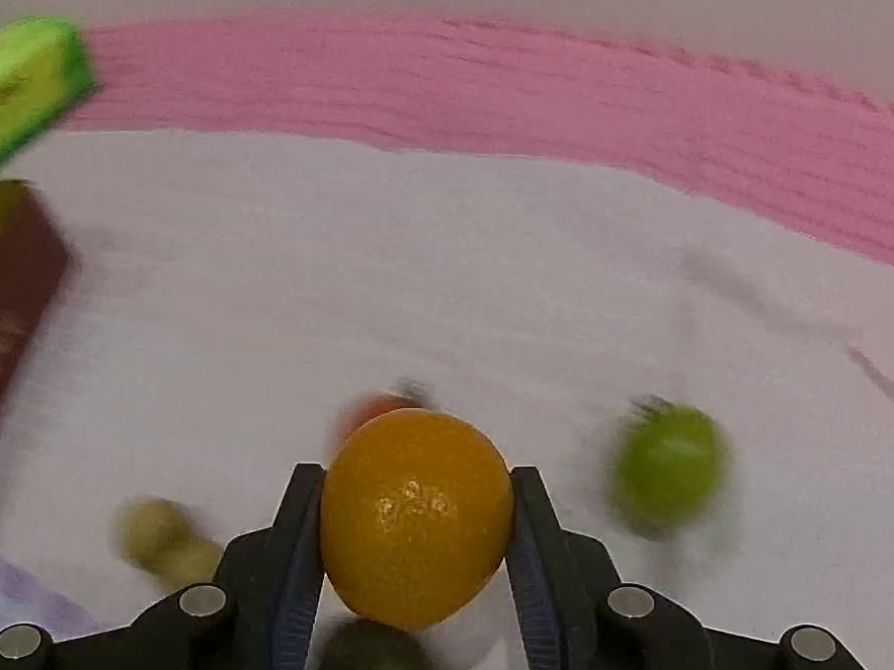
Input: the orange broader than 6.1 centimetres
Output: no
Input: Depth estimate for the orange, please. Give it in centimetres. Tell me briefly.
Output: Roughly 10.2 centimetres from the viewpoint.
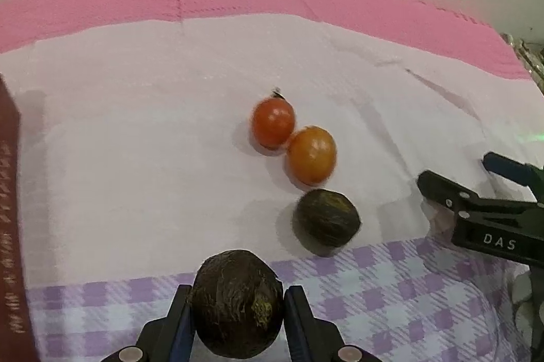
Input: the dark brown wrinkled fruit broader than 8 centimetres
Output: no
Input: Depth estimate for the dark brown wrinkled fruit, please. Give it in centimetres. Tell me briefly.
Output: Roughly 10.0 centimetres from the viewpoint.
